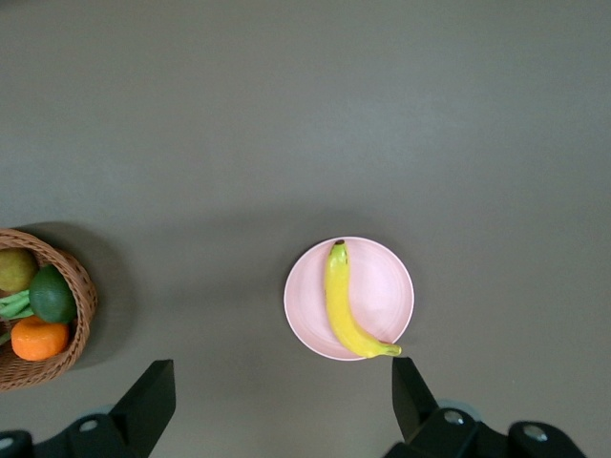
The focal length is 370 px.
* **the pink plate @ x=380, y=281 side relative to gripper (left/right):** Right.
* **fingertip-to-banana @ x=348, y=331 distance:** 0.41 m.
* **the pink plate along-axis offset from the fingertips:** 0.40 m.
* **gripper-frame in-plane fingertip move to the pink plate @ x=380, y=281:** Right: 0.13 m, then down: 0.07 m.
